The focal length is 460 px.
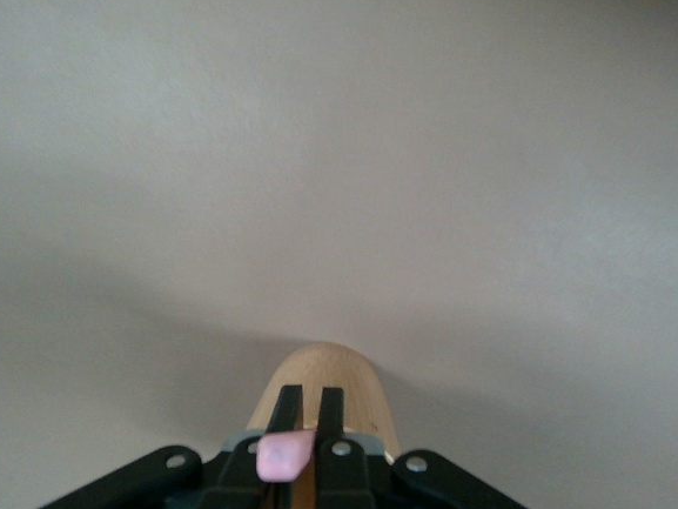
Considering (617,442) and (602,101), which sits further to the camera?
(617,442)

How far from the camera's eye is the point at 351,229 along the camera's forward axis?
0.303 metres

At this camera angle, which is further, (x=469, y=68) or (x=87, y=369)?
(x=87, y=369)

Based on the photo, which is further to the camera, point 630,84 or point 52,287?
point 52,287

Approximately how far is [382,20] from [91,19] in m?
0.188

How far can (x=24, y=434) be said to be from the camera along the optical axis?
0.323 metres

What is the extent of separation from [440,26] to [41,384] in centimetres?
36.4

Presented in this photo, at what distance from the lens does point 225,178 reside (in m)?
0.301

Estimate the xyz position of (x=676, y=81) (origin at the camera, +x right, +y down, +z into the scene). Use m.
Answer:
(0.219, -0.112, 0.289)

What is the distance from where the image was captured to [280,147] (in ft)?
0.978

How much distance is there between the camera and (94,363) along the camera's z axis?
1.039 ft

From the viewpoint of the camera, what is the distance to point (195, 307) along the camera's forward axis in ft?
1.020

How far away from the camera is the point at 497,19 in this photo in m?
0.287

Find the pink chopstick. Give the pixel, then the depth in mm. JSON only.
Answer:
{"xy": [284, 455], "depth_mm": 114}

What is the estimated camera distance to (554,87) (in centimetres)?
29.1

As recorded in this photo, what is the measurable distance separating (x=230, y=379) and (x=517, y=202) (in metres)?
0.229

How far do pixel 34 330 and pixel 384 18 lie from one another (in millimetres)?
316

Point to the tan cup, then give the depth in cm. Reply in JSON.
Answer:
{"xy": [337, 376], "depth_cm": 26.6}

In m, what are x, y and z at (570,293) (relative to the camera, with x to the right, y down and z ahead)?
(0.157, 0.026, 0.306)
